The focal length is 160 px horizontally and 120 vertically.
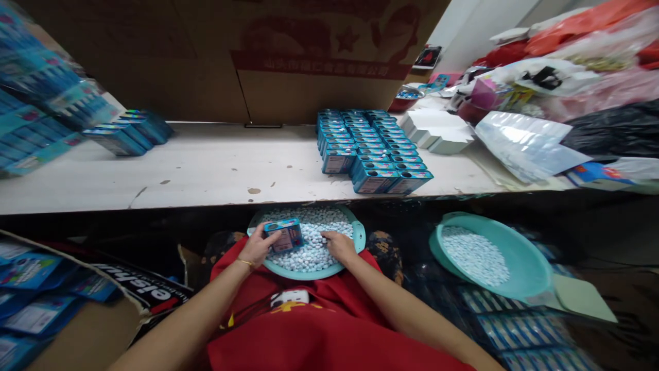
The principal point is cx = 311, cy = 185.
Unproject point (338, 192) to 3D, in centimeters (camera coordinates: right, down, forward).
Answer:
(7.5, 2.5, 44.2)

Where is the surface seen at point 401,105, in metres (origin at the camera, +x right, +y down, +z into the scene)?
(0.448, -0.524, 0.795)

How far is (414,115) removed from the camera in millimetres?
662

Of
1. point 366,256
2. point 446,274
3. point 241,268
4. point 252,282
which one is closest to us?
point 241,268

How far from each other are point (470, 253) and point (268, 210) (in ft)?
2.477

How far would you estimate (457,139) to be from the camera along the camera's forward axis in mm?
550

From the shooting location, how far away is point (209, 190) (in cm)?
42.4

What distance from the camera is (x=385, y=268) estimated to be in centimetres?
37.9

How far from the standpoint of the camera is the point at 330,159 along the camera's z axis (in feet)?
1.406

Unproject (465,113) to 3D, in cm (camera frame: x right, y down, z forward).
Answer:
(74.2, -45.5, 77.2)

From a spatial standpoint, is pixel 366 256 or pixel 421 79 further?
pixel 421 79

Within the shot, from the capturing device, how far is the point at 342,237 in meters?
0.400

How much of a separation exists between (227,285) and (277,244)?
0.131m

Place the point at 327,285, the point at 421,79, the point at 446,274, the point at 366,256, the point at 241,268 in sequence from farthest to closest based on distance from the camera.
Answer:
the point at 421,79
the point at 446,274
the point at 366,256
the point at 327,285
the point at 241,268

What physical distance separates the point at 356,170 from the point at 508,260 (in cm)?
71.7

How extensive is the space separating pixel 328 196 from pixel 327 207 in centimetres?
11.5

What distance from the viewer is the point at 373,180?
0.380 meters

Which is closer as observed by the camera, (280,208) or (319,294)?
(319,294)

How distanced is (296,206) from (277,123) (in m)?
0.457

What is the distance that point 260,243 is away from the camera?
12.93 inches

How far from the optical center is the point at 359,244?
0.447 meters

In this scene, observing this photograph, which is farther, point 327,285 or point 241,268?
point 327,285

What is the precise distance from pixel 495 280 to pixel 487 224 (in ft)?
0.777
